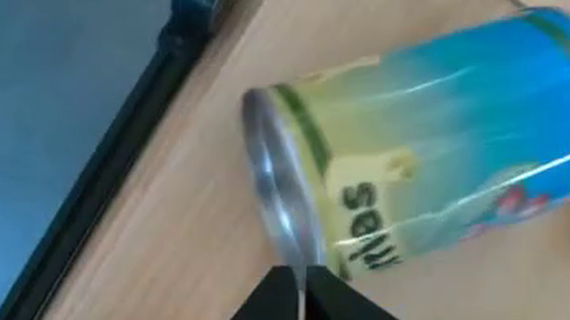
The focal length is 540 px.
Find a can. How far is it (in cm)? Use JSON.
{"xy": [435, 141], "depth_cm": 14.3}
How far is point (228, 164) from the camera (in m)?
0.200
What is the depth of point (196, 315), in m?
0.196
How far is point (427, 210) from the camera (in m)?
0.143
